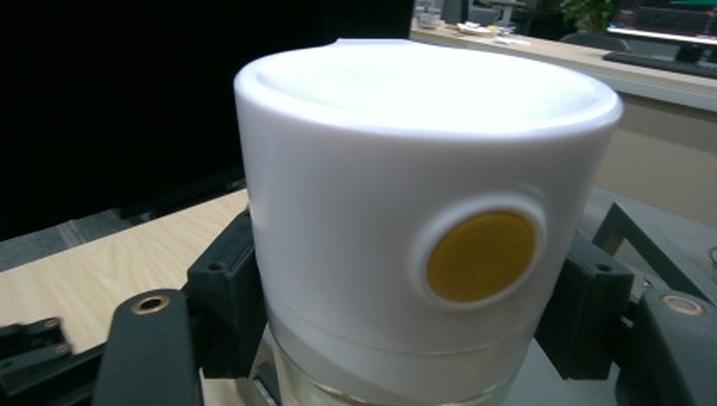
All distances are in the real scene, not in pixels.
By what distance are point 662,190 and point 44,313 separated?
1587mm

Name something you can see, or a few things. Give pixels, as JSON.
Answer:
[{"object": "yellow disc", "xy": [479, 256]}, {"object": "jar", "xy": [406, 227]}]

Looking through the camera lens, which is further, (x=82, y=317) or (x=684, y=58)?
(x=684, y=58)

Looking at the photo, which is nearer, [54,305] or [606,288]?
[606,288]

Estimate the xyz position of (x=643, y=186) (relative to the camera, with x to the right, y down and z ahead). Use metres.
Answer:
(0.981, -0.054, 1.253)

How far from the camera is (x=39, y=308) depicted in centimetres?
34.5

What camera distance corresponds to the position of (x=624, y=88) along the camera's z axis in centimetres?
118.1

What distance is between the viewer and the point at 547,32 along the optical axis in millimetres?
3148

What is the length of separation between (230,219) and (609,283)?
47.3 cm

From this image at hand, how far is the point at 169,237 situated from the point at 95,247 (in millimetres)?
79

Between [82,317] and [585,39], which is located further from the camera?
[585,39]

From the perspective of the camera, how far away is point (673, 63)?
1.286 metres

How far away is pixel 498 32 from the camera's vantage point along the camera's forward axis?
6.010 ft

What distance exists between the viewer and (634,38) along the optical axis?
4.821 ft

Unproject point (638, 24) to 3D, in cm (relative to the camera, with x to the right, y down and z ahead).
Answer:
(111.3, -70.7, 144.8)

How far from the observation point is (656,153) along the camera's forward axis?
3.913 ft

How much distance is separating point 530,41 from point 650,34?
454mm

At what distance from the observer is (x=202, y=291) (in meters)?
0.069
